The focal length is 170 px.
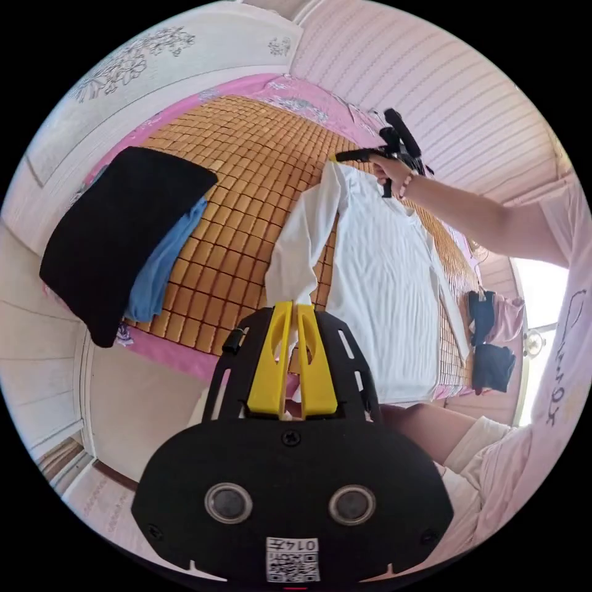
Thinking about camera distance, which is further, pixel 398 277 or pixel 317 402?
pixel 398 277

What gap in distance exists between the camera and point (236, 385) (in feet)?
0.218

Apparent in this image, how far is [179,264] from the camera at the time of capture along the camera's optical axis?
0.902 feet

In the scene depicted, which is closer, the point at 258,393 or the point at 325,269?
the point at 258,393

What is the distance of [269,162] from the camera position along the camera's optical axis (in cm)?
39.3

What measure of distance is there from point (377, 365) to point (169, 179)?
624 millimetres

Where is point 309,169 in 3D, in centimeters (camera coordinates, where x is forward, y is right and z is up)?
(44.2, 3.6, 40.6)

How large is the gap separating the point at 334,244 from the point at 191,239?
0.322 metres

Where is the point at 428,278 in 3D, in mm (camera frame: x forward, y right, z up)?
(592, 532, 99)

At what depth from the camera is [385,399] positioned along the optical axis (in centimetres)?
42.3

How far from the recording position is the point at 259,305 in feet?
1.055

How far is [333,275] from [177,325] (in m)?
0.333

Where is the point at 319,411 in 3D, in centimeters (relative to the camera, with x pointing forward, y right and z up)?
(6.0, 0.8, -4.3)

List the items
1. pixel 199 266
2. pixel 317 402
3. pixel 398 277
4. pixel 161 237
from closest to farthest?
1. pixel 317 402
2. pixel 161 237
3. pixel 199 266
4. pixel 398 277

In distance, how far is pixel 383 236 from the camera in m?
0.506

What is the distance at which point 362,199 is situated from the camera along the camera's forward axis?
19.60 inches

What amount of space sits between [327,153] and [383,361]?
2.388 ft

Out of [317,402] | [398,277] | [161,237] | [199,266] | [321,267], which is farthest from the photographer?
[398,277]

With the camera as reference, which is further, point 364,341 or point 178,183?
point 364,341

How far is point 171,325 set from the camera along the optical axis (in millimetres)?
257

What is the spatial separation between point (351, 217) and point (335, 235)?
106 millimetres

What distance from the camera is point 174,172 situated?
234 mm

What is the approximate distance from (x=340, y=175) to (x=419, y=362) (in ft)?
2.145
